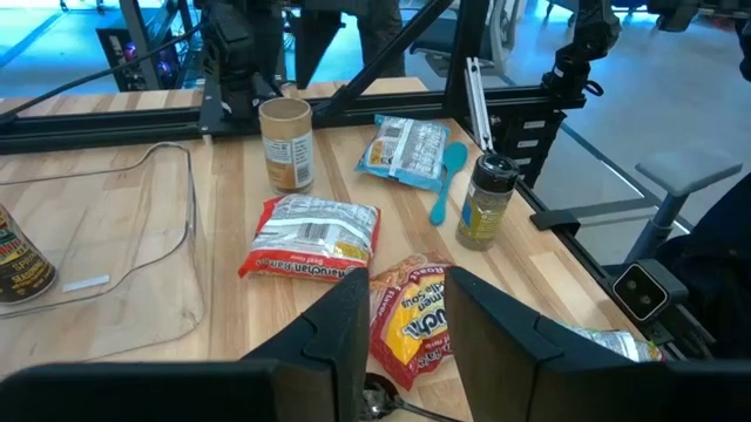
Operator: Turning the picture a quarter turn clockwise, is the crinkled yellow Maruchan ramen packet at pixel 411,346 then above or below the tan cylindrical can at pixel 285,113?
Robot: Below
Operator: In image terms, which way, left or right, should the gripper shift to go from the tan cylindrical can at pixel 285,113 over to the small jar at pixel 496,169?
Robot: Right
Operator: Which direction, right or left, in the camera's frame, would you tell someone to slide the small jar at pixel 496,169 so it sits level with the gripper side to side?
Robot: Left
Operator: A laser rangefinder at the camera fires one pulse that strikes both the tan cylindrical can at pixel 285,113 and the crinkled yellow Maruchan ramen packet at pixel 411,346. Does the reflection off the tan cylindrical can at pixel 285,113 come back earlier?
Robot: No
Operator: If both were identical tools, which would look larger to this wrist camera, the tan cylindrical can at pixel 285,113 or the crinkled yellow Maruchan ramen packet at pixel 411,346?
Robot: The crinkled yellow Maruchan ramen packet
